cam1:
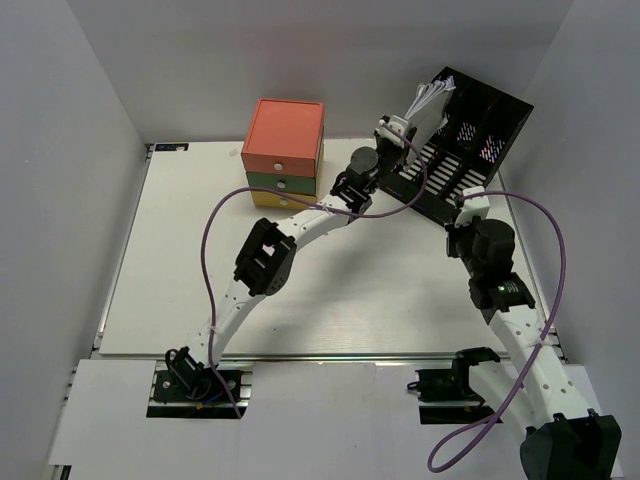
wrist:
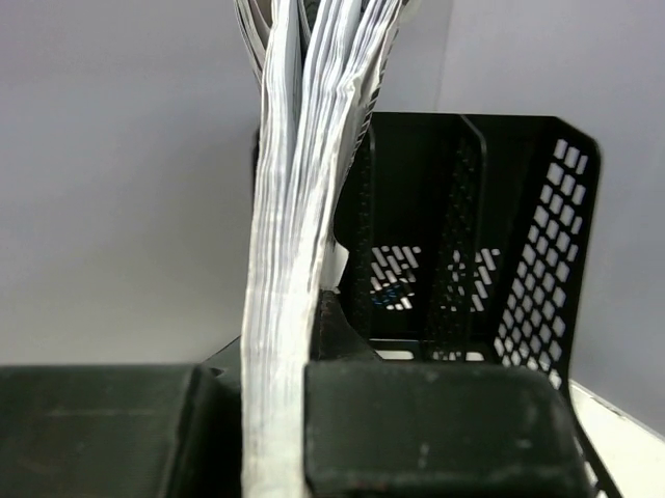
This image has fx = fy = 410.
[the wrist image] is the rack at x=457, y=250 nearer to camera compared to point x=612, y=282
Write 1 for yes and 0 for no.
1

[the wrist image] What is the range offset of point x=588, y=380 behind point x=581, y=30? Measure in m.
0.091

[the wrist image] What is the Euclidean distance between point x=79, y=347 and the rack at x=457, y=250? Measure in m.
0.347

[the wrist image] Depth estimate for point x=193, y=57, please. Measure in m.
0.319

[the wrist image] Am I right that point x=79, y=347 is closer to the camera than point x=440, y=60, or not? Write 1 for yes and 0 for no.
1

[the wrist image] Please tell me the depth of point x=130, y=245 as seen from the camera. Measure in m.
0.354

